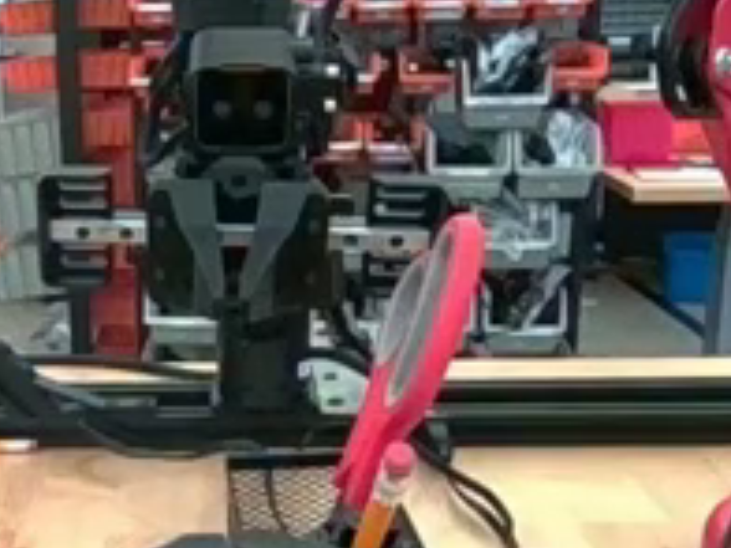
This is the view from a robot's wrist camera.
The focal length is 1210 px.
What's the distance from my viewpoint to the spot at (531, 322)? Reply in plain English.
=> Relative to the camera, the spot at (531, 322) sits at a depth of 226 cm.
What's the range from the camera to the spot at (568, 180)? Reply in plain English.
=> The spot at (568, 180) sits 218 cm from the camera.
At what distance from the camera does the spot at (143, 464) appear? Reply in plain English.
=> The distance between the lens and the spot at (143, 464) is 68 cm.
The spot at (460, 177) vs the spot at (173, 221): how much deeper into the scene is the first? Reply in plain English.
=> Taking the spot at (173, 221) as the reference, the spot at (460, 177) is farther away by 167 cm.
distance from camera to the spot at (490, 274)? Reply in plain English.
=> Seen from the camera, the spot at (490, 274) lies at a depth of 228 cm.
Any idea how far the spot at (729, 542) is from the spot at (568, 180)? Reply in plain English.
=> The straight-line distance between the spot at (729, 542) and the spot at (568, 180) is 167 cm.
